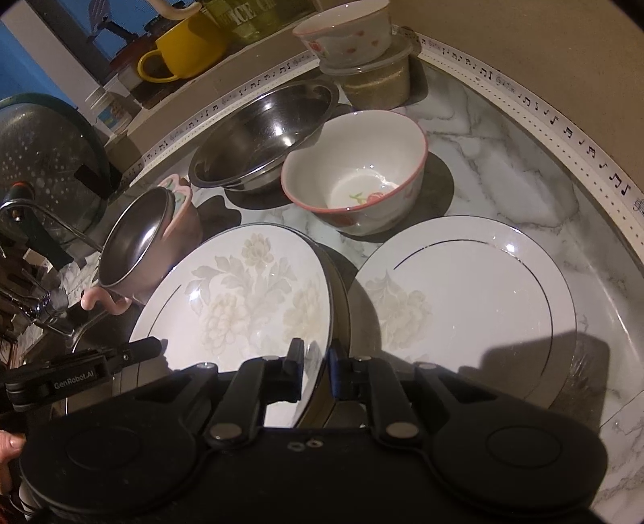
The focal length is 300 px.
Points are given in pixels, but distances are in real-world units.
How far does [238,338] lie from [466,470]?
20.2 centimetres

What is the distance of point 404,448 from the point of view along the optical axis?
51 millimetres

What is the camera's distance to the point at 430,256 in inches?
8.08

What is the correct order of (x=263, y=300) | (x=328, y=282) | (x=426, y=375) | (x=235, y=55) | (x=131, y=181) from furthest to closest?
(x=131, y=181) → (x=235, y=55) → (x=263, y=300) → (x=328, y=282) → (x=426, y=375)

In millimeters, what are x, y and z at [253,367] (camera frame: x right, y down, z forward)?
(-20, 30, 92)

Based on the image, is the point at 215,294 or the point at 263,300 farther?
the point at 215,294

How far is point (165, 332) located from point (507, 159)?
1.165 feet

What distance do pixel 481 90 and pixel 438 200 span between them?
0.380 ft

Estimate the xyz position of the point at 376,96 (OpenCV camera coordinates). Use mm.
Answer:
(72, -208, 302)

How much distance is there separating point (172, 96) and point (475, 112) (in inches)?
15.35

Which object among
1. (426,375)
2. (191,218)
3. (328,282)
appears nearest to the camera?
(426,375)

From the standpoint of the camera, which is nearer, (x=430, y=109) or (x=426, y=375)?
(x=426, y=375)

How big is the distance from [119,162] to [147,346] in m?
0.333

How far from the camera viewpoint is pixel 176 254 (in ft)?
0.896

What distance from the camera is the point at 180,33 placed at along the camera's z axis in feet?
0.874

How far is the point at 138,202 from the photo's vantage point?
1.030 feet

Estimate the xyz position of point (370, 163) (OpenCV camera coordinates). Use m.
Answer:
(0.052, -0.103, 0.263)

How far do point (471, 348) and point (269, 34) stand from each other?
1.402 feet

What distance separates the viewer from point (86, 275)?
47.1 centimetres

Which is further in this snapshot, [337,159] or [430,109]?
[430,109]

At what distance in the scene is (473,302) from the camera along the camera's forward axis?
18.0cm

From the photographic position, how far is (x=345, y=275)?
0.777 feet

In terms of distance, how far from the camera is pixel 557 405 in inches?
5.04
